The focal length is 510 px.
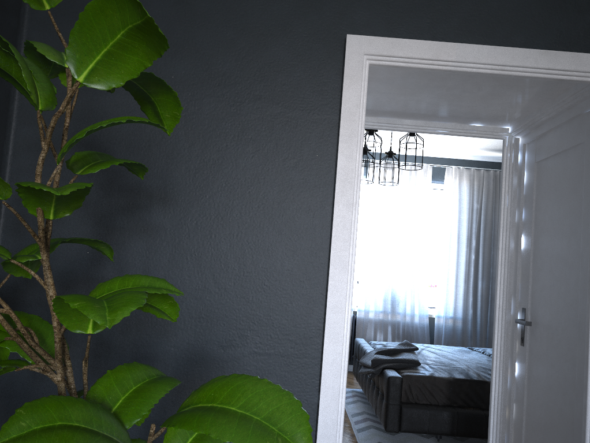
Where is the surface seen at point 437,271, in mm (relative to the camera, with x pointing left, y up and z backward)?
(-1965, -686, -7059)

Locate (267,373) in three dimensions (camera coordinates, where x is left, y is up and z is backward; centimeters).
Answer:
(11, -61, -205)

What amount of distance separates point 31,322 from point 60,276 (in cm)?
104

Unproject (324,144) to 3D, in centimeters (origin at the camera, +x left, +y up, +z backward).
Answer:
(-12, 32, -213)

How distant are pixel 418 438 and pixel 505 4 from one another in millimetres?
3284

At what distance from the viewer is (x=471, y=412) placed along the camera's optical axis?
12.3ft

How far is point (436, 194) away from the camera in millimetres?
7152

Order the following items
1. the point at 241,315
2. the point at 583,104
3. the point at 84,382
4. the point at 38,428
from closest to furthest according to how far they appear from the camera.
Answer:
the point at 38,428
the point at 84,382
the point at 241,315
the point at 583,104

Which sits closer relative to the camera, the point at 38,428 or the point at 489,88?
the point at 38,428

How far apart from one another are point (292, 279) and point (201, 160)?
62 centimetres

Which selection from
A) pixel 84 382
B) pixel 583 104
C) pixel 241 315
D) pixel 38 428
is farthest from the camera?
pixel 583 104

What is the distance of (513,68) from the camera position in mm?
2145

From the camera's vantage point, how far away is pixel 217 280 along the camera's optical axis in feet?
6.83

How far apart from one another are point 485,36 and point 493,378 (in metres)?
1.91

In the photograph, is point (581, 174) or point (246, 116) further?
point (581, 174)

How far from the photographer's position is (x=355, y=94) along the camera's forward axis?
2.12m

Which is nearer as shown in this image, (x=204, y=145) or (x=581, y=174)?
(x=204, y=145)

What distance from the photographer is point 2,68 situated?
104 centimetres

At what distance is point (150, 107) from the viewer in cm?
128

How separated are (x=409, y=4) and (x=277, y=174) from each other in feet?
3.01

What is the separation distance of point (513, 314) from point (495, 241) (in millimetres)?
3959

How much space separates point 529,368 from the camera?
2.75 meters

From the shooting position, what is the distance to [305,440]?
0.77 meters
